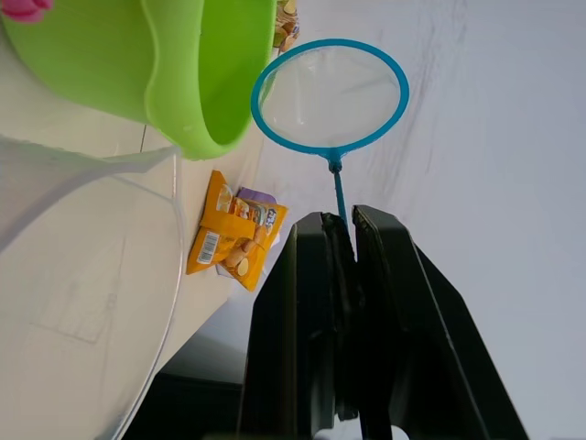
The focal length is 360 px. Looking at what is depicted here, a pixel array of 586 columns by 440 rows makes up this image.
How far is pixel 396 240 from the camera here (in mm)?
71

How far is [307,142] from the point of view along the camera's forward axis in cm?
17.3

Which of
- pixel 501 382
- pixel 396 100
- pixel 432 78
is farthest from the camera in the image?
pixel 432 78

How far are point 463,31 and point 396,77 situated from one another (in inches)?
23.77

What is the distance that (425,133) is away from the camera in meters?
0.682

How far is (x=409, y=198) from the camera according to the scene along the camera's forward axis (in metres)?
0.697

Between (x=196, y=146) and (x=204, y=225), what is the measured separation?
0.307m

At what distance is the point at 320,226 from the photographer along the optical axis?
0.080m

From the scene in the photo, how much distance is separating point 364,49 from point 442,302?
0.528ft

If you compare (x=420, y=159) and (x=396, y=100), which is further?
(x=420, y=159)

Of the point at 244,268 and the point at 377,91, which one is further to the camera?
the point at 244,268

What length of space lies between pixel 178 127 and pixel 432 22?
2.212 feet

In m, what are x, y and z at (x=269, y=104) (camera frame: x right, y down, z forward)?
(-0.012, -0.057, 0.181)

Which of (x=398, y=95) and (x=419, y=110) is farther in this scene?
(x=419, y=110)

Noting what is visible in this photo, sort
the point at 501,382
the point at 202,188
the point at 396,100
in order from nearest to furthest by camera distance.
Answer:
the point at 501,382
the point at 396,100
the point at 202,188

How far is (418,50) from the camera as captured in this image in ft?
2.199

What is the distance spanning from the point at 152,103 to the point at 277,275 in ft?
0.376

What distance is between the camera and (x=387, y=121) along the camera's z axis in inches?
6.83

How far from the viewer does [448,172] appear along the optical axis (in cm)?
68.4

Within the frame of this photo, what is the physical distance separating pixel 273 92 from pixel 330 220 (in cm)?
11.7

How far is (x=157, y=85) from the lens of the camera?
14.3 cm

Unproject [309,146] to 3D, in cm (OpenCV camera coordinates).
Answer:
(0.8, -3.4, 17.2)

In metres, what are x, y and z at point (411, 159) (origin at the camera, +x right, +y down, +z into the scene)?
(0.227, -0.113, 0.691)
